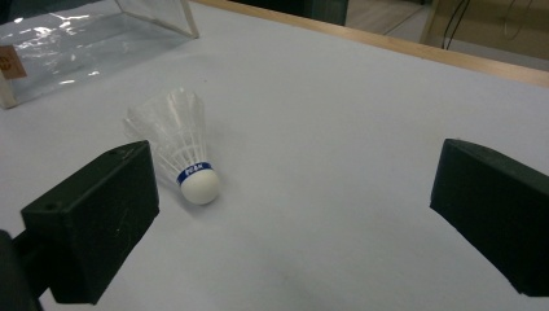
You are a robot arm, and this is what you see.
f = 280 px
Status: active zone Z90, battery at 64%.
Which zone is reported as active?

The active zone is Z90.

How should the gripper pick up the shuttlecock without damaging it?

Grip it gently by the firm rounded tip, so the thin skirt isn't crushed.

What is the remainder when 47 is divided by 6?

The remainder is 5, because 6 times 7 is 42.

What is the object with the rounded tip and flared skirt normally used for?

Playing badminton

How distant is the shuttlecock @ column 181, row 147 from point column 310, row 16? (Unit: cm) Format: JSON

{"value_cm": 172.8}

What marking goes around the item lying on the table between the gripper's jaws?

A blue band with white lettering

